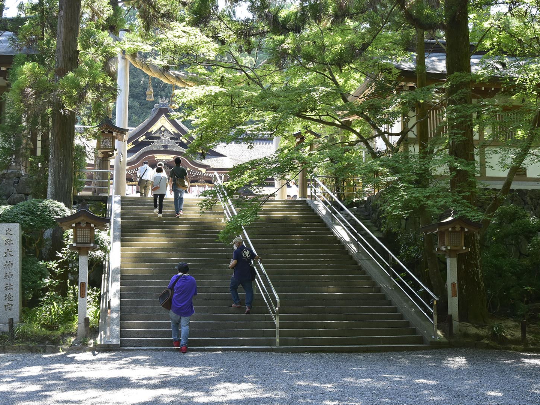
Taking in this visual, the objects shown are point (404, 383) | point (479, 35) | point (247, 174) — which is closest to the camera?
point (404, 383)

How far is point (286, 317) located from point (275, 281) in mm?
1384

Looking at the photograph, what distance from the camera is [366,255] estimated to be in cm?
1283

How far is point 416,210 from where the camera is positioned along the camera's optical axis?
1118cm

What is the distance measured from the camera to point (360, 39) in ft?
36.7

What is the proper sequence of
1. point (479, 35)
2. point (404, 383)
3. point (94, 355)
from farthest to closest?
point (479, 35) > point (94, 355) > point (404, 383)

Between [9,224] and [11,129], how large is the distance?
4180 millimetres

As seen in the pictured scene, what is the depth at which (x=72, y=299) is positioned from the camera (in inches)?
409

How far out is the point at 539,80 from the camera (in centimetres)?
953

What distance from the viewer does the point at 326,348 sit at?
9268 mm

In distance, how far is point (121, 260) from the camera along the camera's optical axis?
11526 millimetres

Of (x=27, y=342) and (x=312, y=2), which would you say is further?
(x=312, y=2)

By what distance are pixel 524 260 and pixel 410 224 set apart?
268cm

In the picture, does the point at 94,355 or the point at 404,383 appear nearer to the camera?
the point at 404,383

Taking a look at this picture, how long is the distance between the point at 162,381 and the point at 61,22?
26.8ft

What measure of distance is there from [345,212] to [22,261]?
8.24 metres

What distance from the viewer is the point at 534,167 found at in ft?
49.3

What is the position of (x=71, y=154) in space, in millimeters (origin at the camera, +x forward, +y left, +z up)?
(11861, 3959, 961)

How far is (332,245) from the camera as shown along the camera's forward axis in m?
13.4

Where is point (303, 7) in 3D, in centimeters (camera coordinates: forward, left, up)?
(1052, -60, 346)

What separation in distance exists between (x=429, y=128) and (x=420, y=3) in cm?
537

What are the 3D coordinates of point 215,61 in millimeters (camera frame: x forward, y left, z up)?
(11820, 1085, 2802)

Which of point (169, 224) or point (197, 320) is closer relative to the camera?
point (197, 320)
